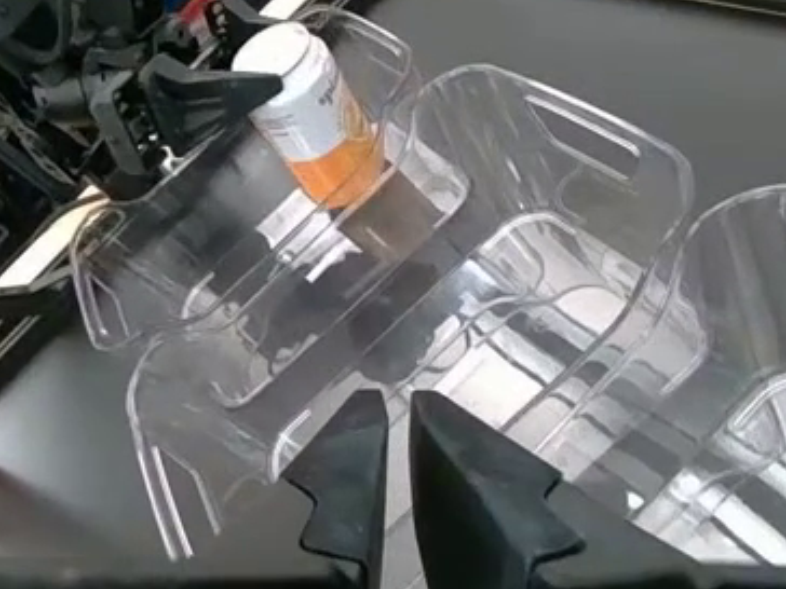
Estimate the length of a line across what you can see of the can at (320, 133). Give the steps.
Real size ≈ 12.9 cm
Edges: (257, 33), (362, 199)
Apparent size = √((362 - 257)² + (199 - 33)²) = 196 px
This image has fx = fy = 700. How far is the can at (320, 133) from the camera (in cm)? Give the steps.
Distance = focal length · real size / apparent size = 700 · 12.9 / 196 = 46.1 cm
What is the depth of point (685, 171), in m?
0.26
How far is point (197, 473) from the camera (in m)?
0.35
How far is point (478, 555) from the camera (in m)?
0.07
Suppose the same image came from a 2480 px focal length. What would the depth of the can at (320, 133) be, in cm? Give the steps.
Distance = focal length · real size / apparent size = 2480 · 12.9 / 196 = 163.2 cm
